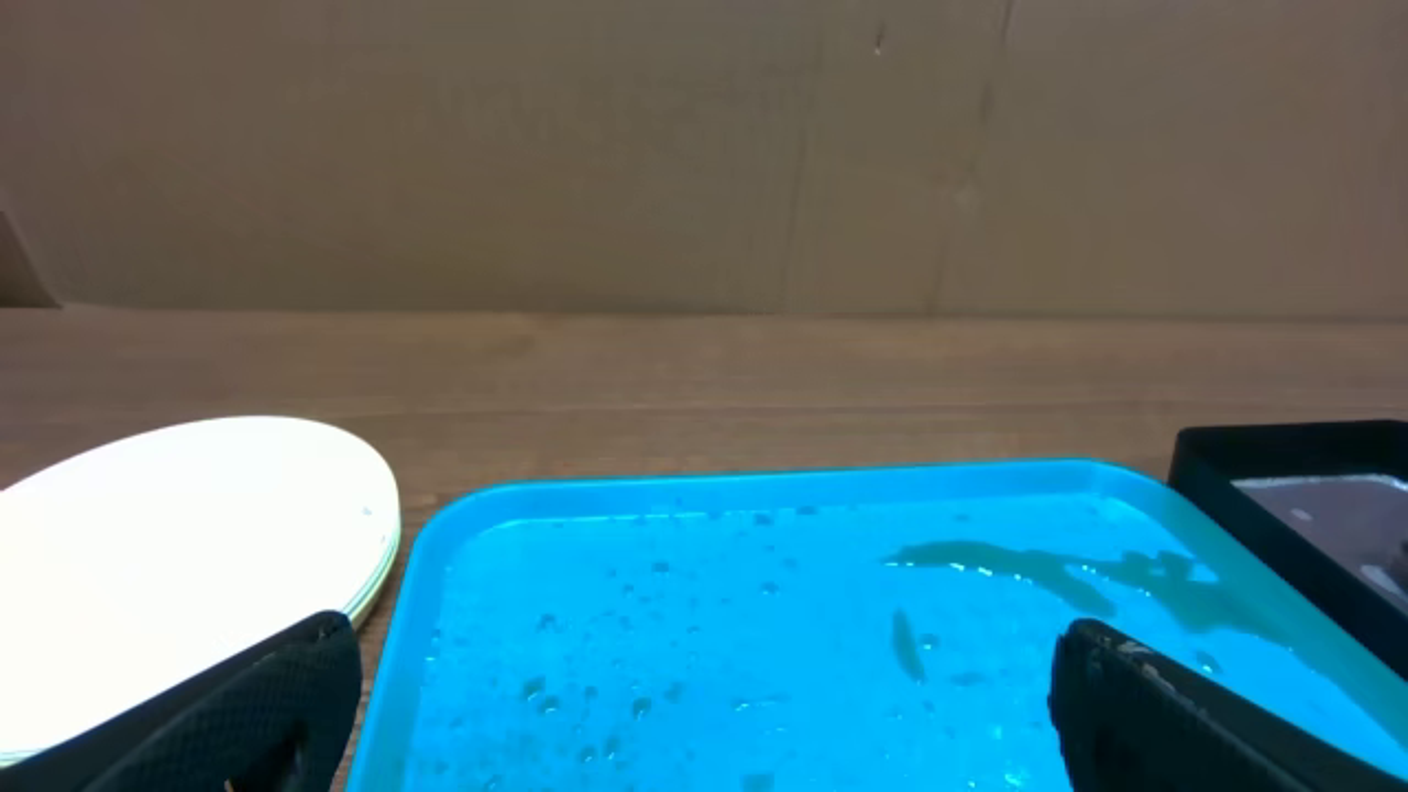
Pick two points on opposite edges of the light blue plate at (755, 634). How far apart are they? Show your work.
True span ≈ 40.9 cm
Opposite edges: (392, 633), (1330, 621)
Span in pixels = √((1330 - 392)² + (633 - 621)²) = 938 px
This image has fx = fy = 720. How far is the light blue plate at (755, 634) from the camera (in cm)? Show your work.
Depth = focal length · true span / span in pixels = 720 · 40.9 / 938 = 31.4 cm
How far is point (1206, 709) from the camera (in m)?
0.068
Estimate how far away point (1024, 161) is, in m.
0.583
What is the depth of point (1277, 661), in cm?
31.3
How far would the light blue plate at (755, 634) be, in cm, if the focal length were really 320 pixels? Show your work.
Depth = focal length · true span / span in pixels = 320 · 40.9 / 938 = 14.0 cm
